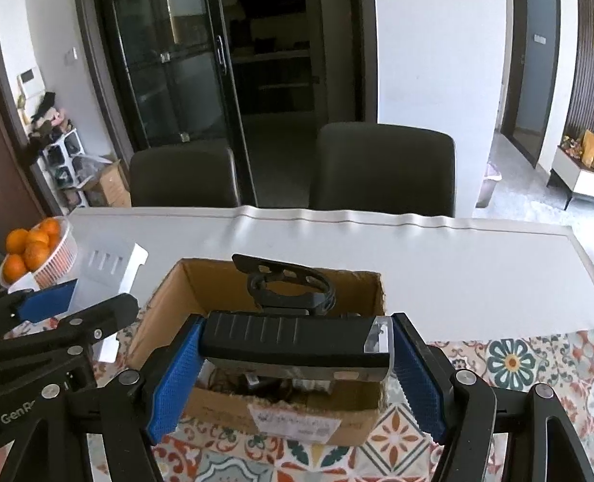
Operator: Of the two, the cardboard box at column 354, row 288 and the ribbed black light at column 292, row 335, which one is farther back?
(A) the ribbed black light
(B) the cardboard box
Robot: (B) the cardboard box
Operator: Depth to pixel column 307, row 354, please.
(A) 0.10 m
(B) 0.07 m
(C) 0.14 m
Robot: (A) 0.10 m
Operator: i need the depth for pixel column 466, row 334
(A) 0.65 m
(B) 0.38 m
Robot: (B) 0.38 m
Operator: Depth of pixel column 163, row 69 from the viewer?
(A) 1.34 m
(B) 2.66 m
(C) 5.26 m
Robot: (A) 1.34 m
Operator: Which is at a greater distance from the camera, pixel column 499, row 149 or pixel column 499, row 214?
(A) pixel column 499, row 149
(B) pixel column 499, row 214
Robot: (A) pixel column 499, row 149
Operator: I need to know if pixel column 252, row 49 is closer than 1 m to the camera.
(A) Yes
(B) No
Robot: (B) No
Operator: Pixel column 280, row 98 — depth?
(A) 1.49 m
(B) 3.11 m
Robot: (B) 3.11 m
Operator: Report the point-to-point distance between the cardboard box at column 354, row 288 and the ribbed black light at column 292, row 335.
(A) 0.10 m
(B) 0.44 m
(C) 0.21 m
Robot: (C) 0.21 m
